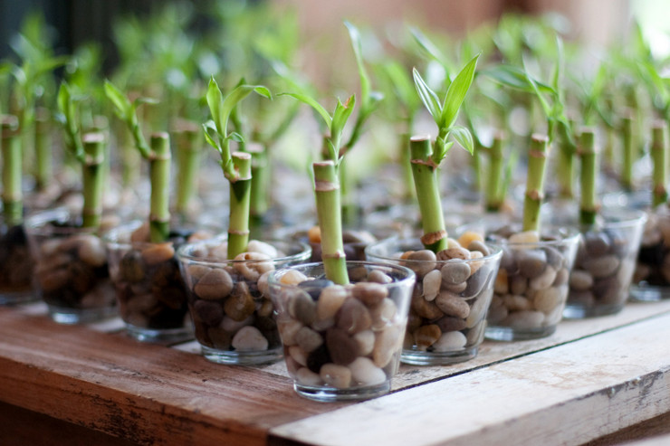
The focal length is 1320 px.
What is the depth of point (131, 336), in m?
0.78
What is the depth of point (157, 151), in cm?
78.0
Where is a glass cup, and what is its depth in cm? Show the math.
Position in the image: (342, 328)
Endpoints: (324, 401), (358, 261)
Size in pixels = √((358 − 324)² + (401 − 261)²) = 144 px
Real size ≈ 7.0 cm
Distance from the camera = focal length × real size ÷ size in pixels = 1320 × 7.0 ÷ 144 = 64.2 cm
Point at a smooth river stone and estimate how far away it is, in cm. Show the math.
Position in the image: (214, 285)
Endpoints: (195, 292), (232, 279)
Size in pixels = √((232 − 195)² + (292 − 279)²) = 39 px
Real size ≈ 2.1 cm
Distance from the camera = focal length × real size ÷ size in pixels = 1320 × 2.1 ÷ 39 = 71.1 cm
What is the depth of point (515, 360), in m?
0.72
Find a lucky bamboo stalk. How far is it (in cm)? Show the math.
Position in the image: (330, 221)
Endpoints: (323, 161), (337, 283)
Size in pixels = √((337 − 323)² + (283 − 161)²) = 123 px
Real size ≈ 6.2 cm
Distance from the camera = focal length × real size ÷ size in pixels = 1320 × 6.2 ÷ 123 = 66.5 cm
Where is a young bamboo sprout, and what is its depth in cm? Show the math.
Position in the image: (439, 150)
Endpoints: (425, 246), (477, 54)
Size in pixels = √((477 − 425)² + (246 − 54)²) = 199 px
Real size ≈ 10.6 cm
Distance from the camera = focal length × real size ÷ size in pixels = 1320 × 10.6 ÷ 199 = 70.3 cm
